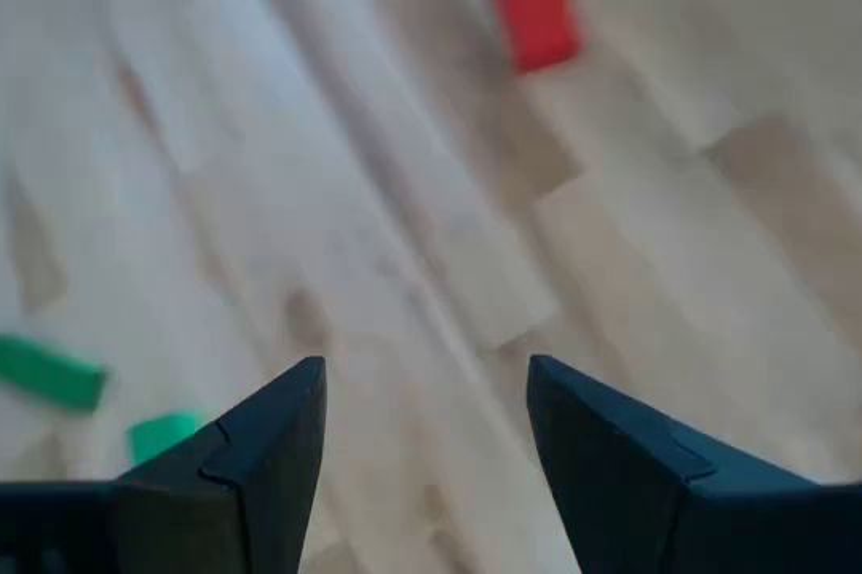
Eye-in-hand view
Cutting the print down the middle and keeping only the right piece, would you still have most of the small green block at (19, 364)?
no
Looking at this photo's reflection in a mirror, which side of the picture is the small green block at (19, 364) on, left or right?
right
